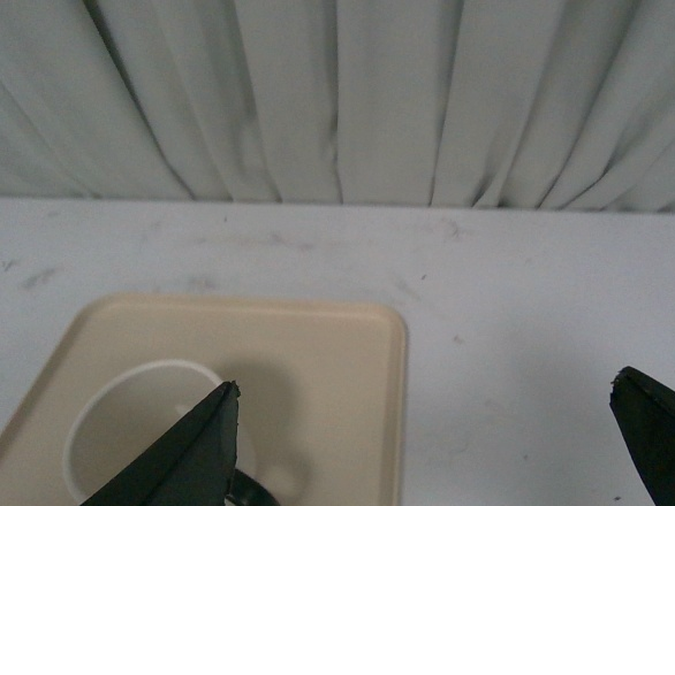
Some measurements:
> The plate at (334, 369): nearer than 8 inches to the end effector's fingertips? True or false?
false
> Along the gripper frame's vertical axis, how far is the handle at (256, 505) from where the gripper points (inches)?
down: 6.7 inches
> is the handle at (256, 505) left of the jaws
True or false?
true
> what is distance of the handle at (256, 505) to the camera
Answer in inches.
10.2 inches
